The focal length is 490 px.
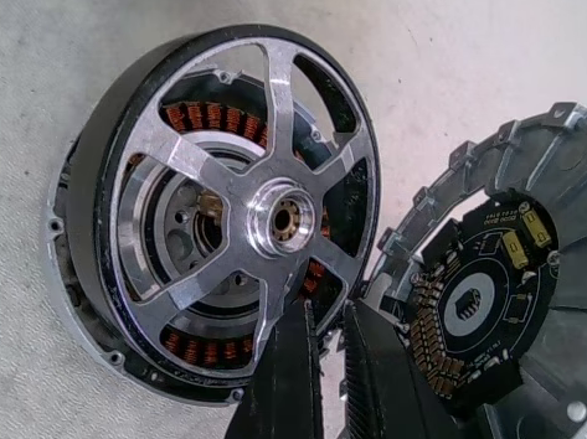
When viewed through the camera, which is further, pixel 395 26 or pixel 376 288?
pixel 395 26

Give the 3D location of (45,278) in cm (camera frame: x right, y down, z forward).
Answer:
(-6.9, 1.6, 13.4)

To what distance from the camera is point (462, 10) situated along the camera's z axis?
0.27m

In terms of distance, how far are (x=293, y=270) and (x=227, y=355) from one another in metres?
0.03

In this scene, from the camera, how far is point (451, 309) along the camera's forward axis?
4.83 inches

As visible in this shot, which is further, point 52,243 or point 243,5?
point 243,5

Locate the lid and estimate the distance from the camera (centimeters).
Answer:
[541, 309], 10.0 centimeters

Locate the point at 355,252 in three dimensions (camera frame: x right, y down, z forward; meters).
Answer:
(0.020, 0.010, 0.158)

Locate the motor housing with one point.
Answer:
[80, 272]

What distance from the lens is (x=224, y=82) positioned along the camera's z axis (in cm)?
13.4

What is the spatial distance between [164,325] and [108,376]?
0.04 m

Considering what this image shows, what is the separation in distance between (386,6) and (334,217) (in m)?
0.13

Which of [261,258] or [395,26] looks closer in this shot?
[261,258]

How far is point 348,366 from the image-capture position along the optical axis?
0.275 feet

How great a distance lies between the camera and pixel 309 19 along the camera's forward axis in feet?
0.67

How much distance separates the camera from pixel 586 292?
3.64 inches

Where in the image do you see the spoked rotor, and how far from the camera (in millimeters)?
(255,216), 128 millimeters

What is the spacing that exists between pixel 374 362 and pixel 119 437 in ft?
0.33

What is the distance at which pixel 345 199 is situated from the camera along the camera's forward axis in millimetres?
159

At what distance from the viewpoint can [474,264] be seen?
122 millimetres
